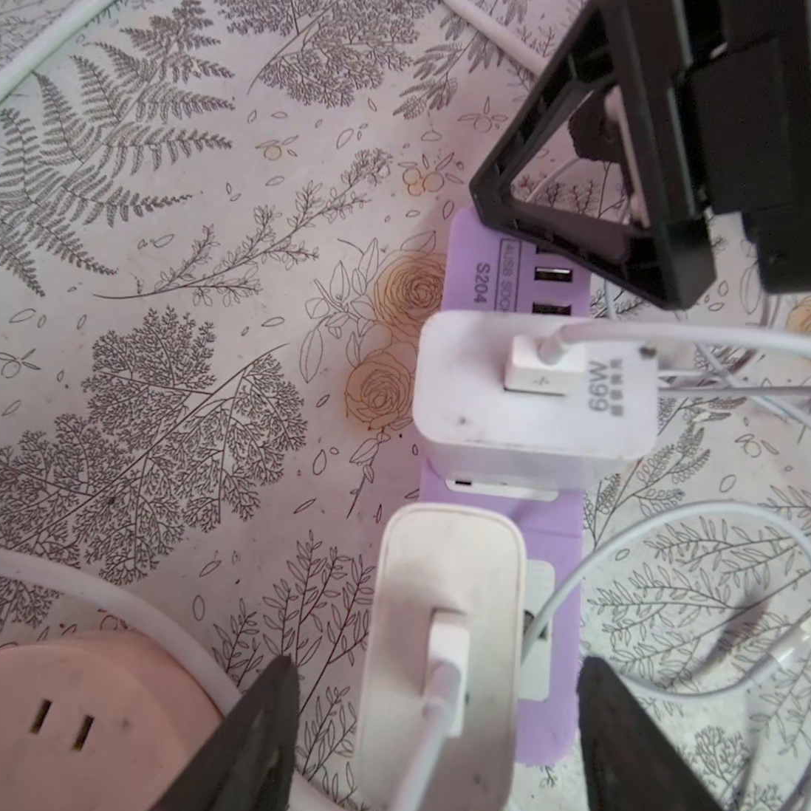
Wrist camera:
Discarding the one that sits lower in the picture, which of the purple power strip at <503, 275> or the pink round socket block at <65, 727> is kept? -> The purple power strip
Looking at a transparency of this image from the side where it reads correctly, is the pink round socket block at <65, 727> to the left or right? -> Left
If the pink round socket block at <65, 727> and the purple power strip at <503, 275> got mixed up and traded places, where would the purple power strip at <503, 275> sit relative to the pink round socket block at <65, 727> afterward, left or right? -> Left
